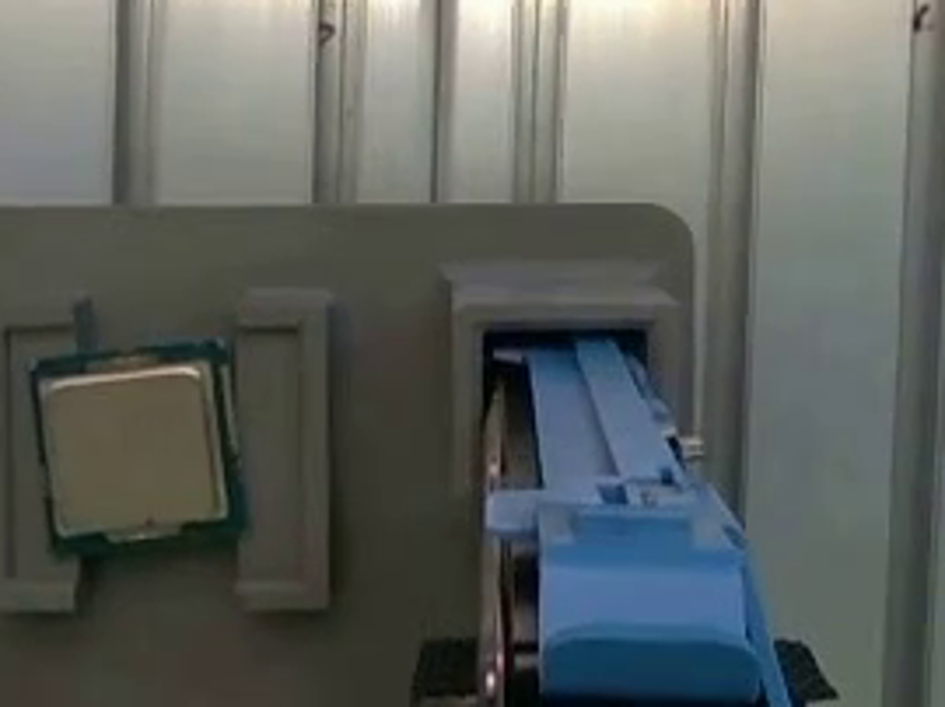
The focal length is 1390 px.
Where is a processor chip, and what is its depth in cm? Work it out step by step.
Location: (138, 446)
Opposite edges: (128, 354), (146, 542)
Size in the image = sqrt((146 - 128)^2 + (542 - 354)^2) = 189 px
Real size ≈ 3.5 cm
Distance from the camera = focal length * real size / size in the image = 1390 * 3.5 / 189 = 25.7 cm
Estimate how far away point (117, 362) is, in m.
0.259
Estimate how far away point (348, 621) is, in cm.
27.2
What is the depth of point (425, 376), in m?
0.271
